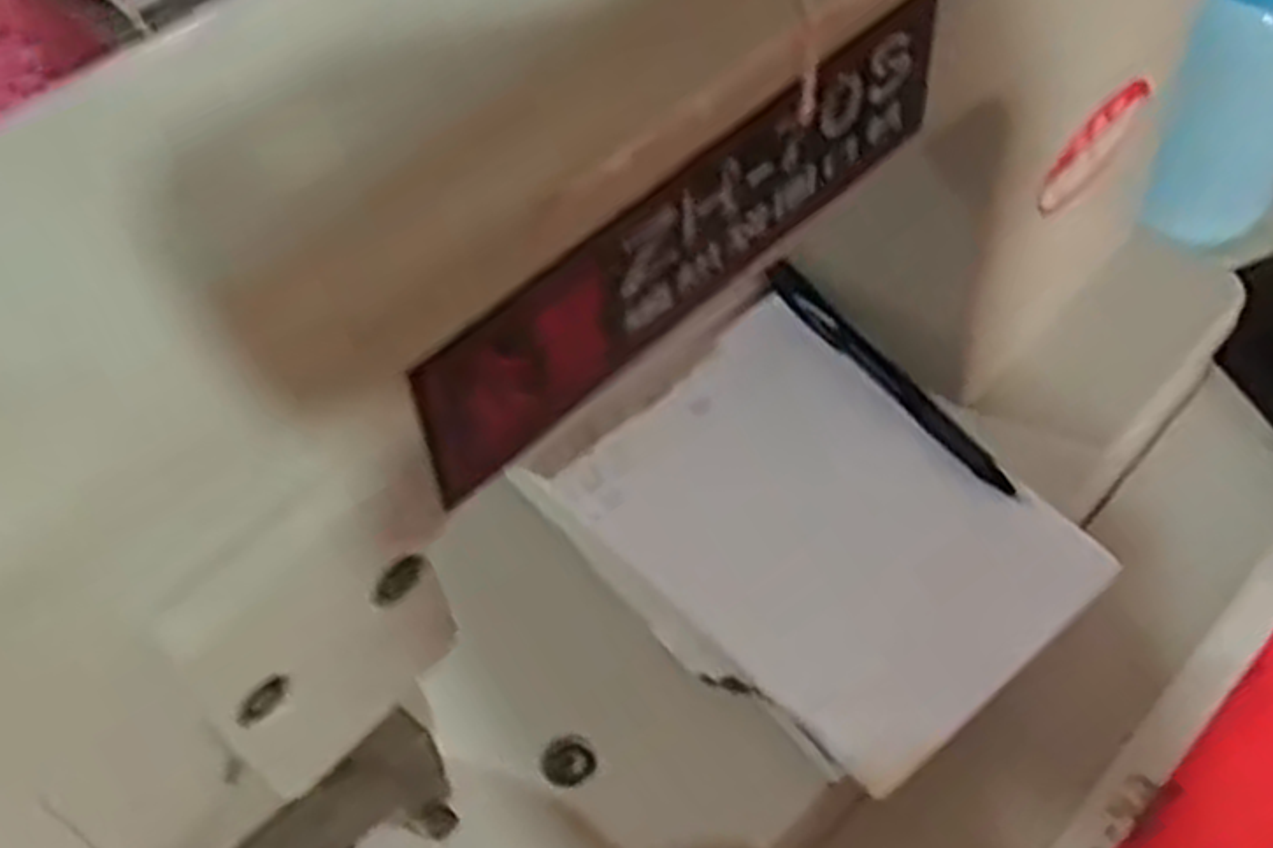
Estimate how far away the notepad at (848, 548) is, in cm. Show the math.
Endpoints: (673, 384), (988, 703)
True size ≈ 15.8 cm
Size in the image = sqrt((988 - 673)^2 + (703 - 384)^2) = 448 px
Focal length ≈ 1360 px
Depth = focal length * true size / size in the image = 1360 * 15.8 / 448 = 48.0 cm
